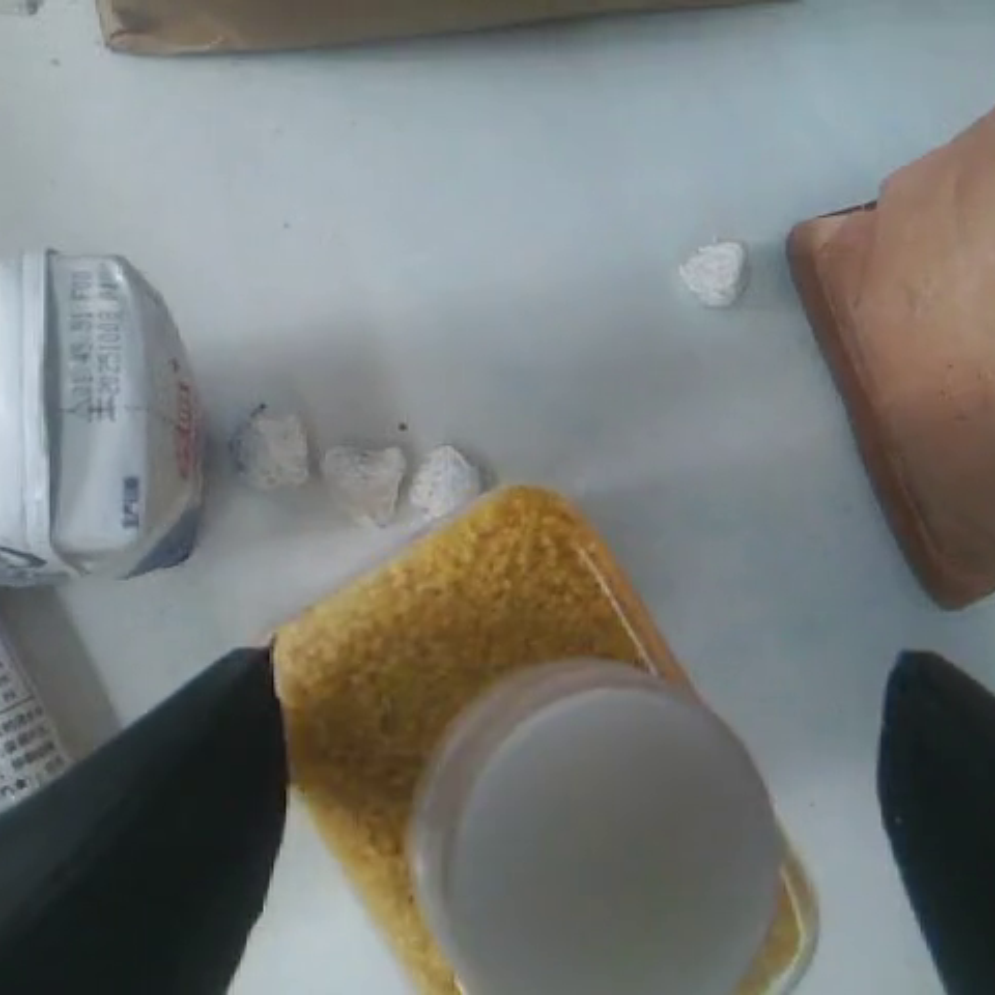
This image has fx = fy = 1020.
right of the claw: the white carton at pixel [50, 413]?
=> no
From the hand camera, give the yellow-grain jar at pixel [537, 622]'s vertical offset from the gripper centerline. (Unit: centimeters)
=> up by 0.6 centimetres
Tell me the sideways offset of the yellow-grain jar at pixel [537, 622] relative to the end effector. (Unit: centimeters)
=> left by 0.6 centimetres
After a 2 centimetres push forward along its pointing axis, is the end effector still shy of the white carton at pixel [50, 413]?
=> yes
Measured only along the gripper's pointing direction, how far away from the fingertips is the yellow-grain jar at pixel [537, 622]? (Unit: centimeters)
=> ~1.3 centimetres
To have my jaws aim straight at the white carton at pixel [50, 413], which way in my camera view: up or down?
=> up
